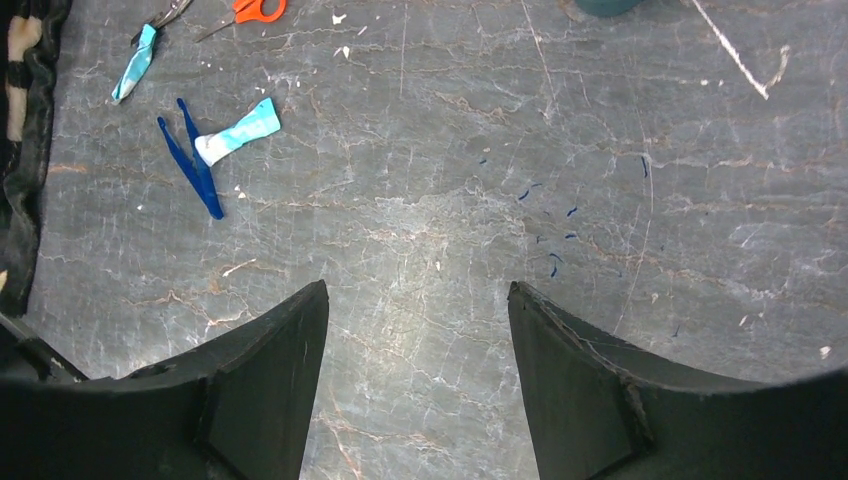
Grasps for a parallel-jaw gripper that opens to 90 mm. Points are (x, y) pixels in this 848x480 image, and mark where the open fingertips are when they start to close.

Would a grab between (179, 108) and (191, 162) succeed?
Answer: No

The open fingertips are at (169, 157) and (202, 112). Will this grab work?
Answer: Yes

